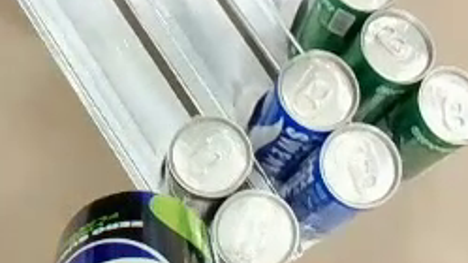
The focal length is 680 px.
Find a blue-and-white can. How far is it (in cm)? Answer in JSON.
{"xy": [312, 96], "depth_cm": 39.9}
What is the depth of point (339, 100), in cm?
40.0
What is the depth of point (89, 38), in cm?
55.0
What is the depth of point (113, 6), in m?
0.556
